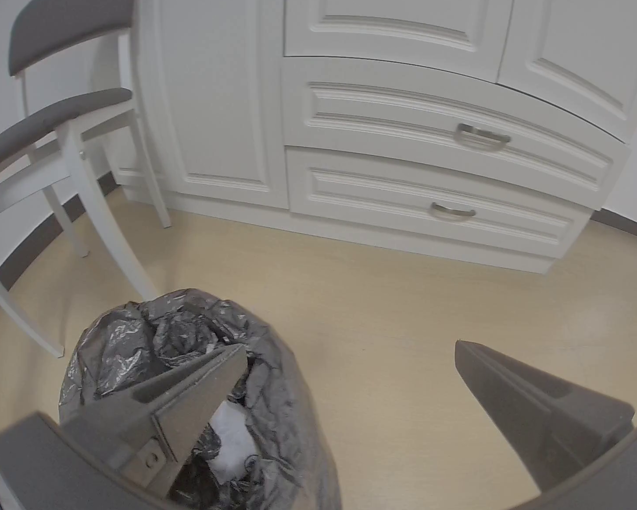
which farther the point at <436, 57> vs the point at <519, 217>:
point at <519, 217>
direct distance the point at <519, 217>–the point at <310, 28> (cm):
60.6
the point at <227, 226> observed depth (cm):
68.8
the point at <436, 342> depth (cm):
41.4
line length the point at <436, 57> to the point at <436, 342> (cm):
54.0
the point at <310, 28> depth (from camera) (cm):
29.2
spatial distance the point at <227, 226> to the point at <202, 46> (cm):
49.0
